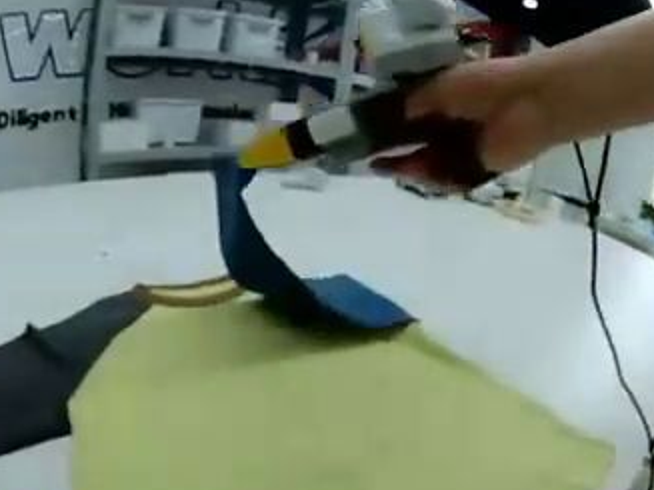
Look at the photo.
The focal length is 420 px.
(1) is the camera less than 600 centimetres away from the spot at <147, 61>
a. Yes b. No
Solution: a.
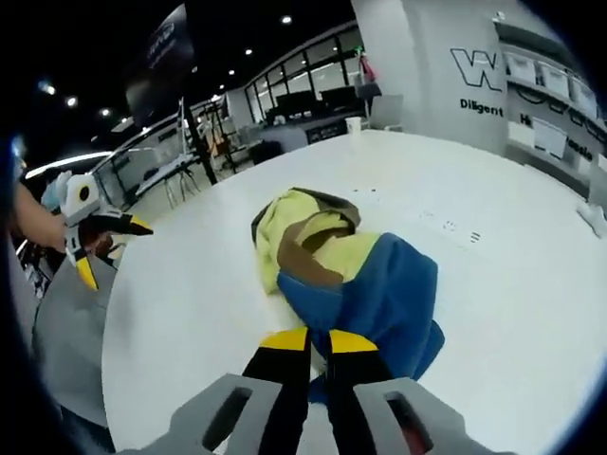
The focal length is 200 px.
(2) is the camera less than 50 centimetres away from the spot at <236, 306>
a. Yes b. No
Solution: a.
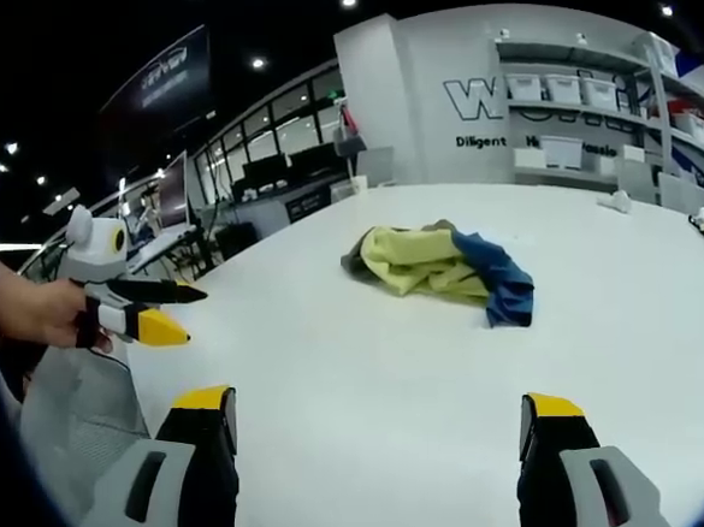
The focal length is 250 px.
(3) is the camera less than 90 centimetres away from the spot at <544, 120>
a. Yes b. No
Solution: b.
